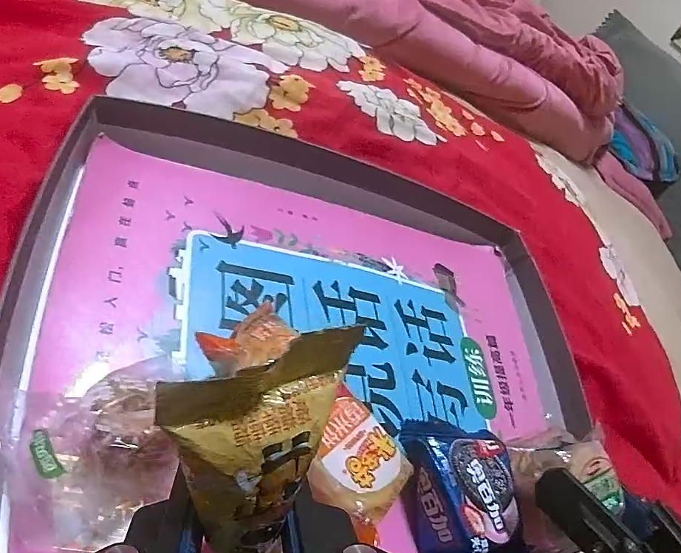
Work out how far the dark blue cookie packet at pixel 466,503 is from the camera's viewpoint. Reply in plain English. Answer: 6.4 inches.
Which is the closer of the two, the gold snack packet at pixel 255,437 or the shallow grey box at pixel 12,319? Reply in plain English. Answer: The gold snack packet is nearer.
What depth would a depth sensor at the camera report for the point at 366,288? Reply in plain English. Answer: 9.8 inches from the camera.
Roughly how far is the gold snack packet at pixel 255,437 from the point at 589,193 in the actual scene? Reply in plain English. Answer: My estimate is 37.7 inches.
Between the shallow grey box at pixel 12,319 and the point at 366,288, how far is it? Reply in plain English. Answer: Around 6.9 inches, point to point.
